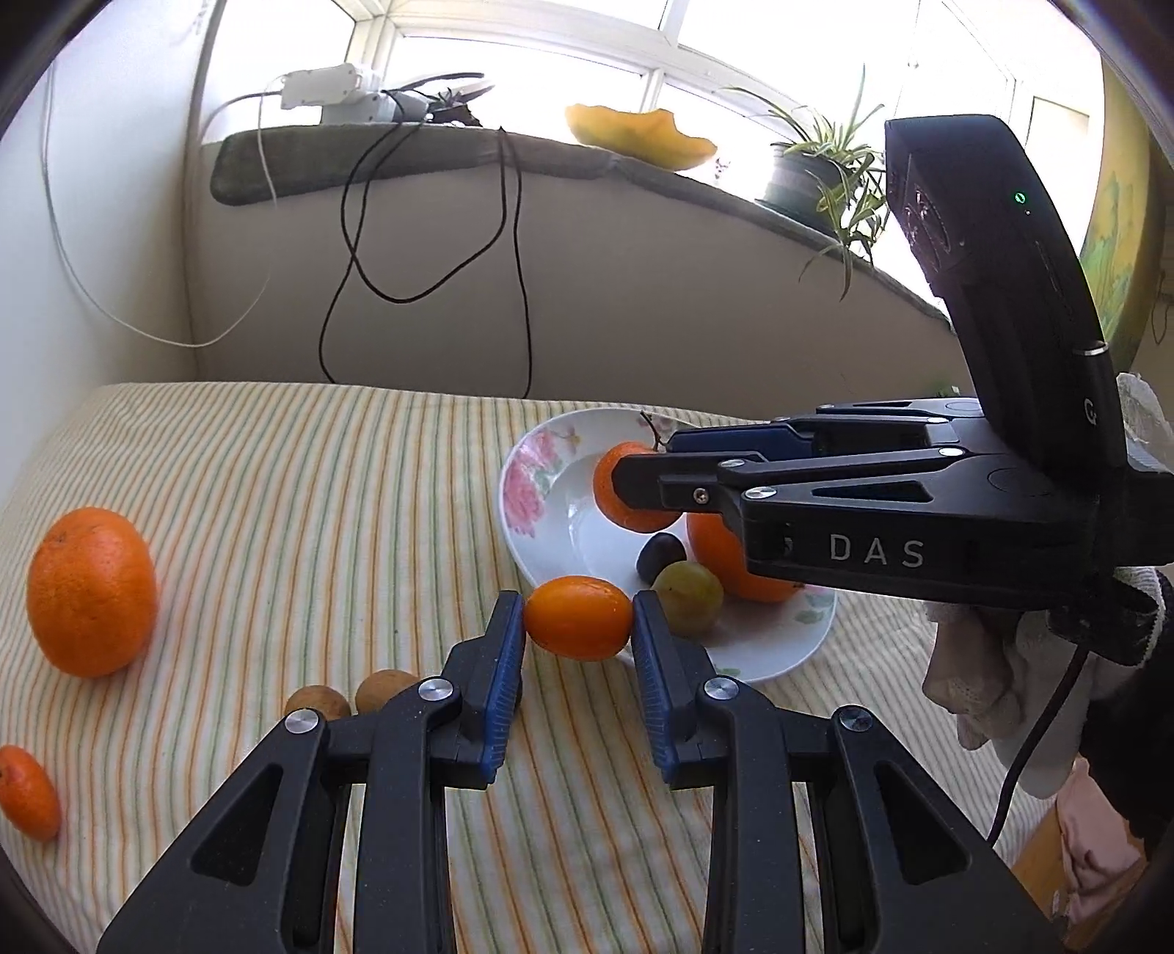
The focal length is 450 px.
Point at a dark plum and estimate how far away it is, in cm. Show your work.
Pixel: (660, 555)
Opposite edges: (637, 571), (679, 541)
Span in the image = sqrt((679 - 637)^2 + (571 - 541)^2) = 52 px
Real span: about 2.4 cm
Distance from the camera = focal length * real span / span in the image = 450 * 2.4 / 52 = 20.8 cm
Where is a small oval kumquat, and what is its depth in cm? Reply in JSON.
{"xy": [579, 618], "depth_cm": 11.0}
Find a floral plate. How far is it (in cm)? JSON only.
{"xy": [543, 529], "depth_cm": 19.8}
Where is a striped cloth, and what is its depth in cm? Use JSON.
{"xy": [293, 500], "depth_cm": 19.5}
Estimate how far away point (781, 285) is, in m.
0.485
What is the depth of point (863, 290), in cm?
50.1
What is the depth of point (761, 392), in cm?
59.2
